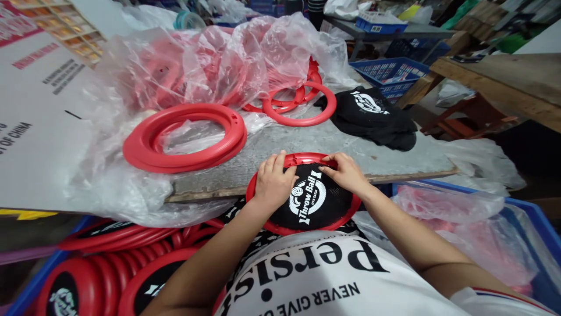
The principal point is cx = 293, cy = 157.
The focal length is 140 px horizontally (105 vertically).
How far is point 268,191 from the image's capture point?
0.283 metres

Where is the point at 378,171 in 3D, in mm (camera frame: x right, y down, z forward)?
(249, 54, 406)

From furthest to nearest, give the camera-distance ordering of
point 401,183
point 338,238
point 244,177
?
point 401,183 → point 244,177 → point 338,238

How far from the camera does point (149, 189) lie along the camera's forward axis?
0.323 meters

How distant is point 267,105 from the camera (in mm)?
540

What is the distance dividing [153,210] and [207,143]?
0.843ft

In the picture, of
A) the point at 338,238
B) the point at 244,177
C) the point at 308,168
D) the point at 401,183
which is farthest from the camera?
the point at 401,183

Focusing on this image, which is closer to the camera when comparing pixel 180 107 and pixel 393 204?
pixel 393 204

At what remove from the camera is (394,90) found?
1262mm

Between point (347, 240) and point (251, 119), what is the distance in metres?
0.521

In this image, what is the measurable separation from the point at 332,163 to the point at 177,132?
488 mm

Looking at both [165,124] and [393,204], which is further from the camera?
[165,124]

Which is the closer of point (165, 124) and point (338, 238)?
point (338, 238)

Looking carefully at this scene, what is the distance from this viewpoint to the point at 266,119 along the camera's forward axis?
0.501 m

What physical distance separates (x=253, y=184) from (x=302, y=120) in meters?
0.346

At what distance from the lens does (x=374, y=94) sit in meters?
1.253

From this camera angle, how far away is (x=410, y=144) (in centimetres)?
46.0

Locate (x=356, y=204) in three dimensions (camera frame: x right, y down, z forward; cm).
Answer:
(17.1, 16.5, 37.2)

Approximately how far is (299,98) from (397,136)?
0.410 metres

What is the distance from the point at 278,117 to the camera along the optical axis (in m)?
0.516

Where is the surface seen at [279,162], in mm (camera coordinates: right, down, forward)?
(-30, 14, 305)

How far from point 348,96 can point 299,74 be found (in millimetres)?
222

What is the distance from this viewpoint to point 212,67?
475 millimetres
